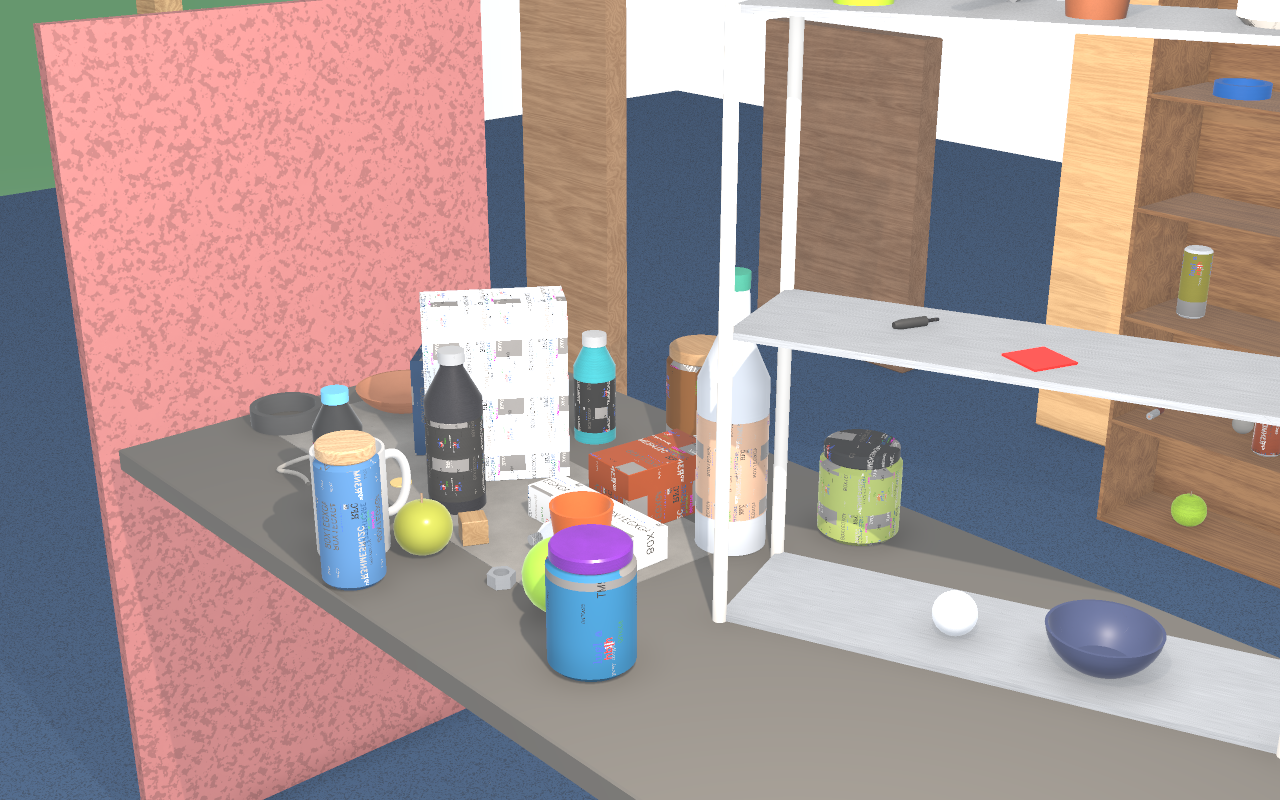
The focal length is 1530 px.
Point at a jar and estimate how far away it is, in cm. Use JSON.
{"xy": [859, 487], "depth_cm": 160.8}
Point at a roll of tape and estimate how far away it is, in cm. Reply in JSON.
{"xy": [284, 404], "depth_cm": 199.6}
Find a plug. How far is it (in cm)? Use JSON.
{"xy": [913, 322], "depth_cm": 138.7}
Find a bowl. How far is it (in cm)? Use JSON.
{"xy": [1104, 637], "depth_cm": 142.5}
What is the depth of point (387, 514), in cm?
161.9
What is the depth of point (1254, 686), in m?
1.364
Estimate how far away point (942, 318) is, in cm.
142.0
